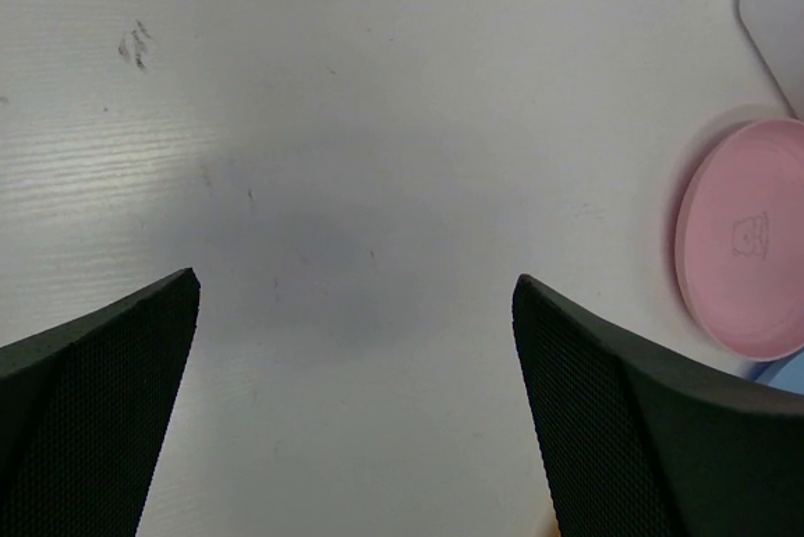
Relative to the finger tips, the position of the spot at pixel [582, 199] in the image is higher.
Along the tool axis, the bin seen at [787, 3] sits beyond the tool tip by 298 millimetres.
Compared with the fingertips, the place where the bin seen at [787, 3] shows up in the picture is higher.
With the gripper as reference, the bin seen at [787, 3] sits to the right.
